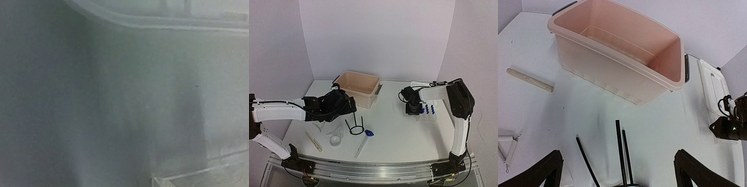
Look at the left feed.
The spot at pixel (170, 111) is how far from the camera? 102 mm.
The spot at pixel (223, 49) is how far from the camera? 105 mm.
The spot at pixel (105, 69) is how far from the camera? 95 mm.
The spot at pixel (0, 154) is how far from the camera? 89 mm.
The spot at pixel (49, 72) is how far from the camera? 91 mm.
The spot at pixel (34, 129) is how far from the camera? 91 mm.
